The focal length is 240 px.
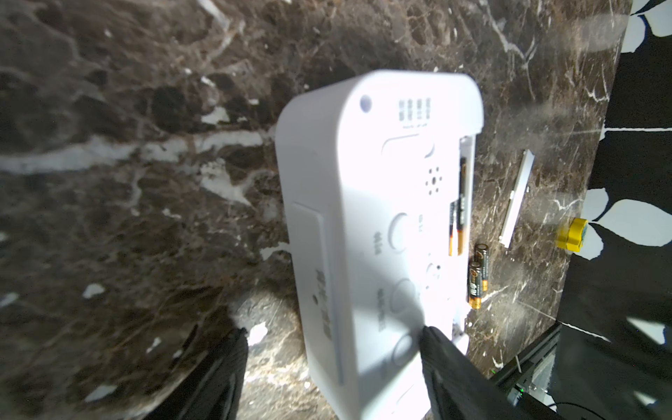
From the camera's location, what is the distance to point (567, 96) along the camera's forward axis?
29.5cm

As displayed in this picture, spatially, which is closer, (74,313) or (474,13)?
(74,313)

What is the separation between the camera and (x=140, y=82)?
0.231 feet

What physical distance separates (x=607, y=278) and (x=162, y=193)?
74.3 cm

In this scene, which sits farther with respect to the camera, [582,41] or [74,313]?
[582,41]

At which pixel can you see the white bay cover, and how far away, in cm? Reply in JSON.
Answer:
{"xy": [516, 203], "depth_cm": 25.1}

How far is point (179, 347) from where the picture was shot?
0.291ft

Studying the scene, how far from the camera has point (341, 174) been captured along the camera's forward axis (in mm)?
62

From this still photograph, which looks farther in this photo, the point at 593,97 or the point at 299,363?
the point at 593,97

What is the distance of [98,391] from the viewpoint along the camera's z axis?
0.077m

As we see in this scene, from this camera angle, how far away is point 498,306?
0.279 meters

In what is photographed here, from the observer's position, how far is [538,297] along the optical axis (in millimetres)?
377

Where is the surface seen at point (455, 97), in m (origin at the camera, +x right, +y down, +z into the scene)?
(0.044, -0.035, 0.083)

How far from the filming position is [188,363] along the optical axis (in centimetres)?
9.1

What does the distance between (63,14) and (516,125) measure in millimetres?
298

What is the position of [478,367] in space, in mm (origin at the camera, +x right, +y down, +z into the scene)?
(172, 177, 271)

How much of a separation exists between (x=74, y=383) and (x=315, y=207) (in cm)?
9.1

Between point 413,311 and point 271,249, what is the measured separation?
2.44 inches
